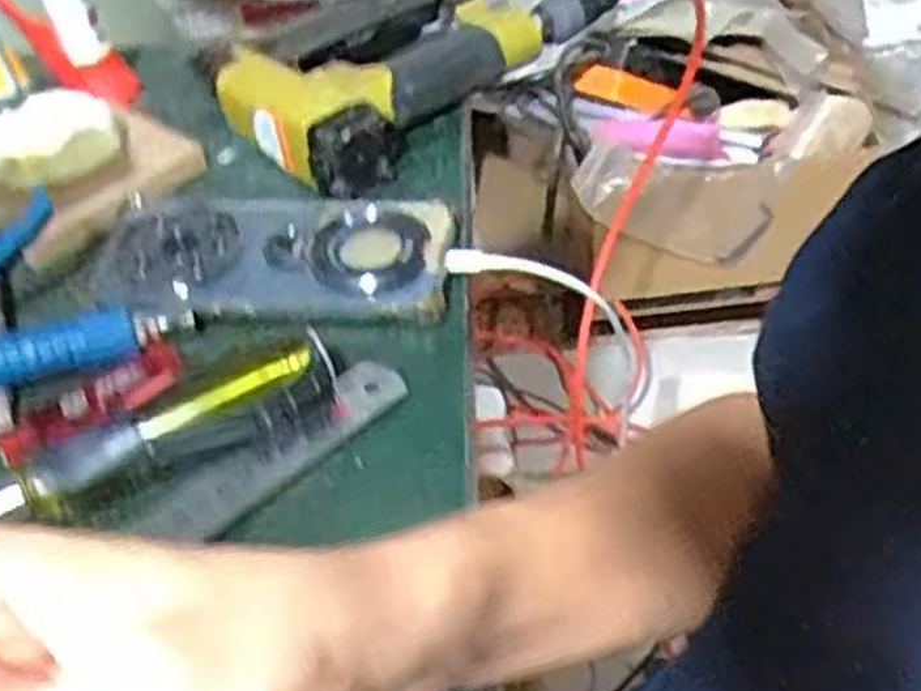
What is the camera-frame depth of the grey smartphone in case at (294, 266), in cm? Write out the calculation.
Opposite edges: (94, 257), (447, 264)
True size across the line of sight ≈ 16.7 cm
Size in pixels = √((447 − 94)² + (264 − 257)²) = 353 px
Focal length ≈ 1020 px
Distance from the camera = focal length × true size ÷ size in pixels = 1020 × 16.7 ÷ 353 = 48.3 cm
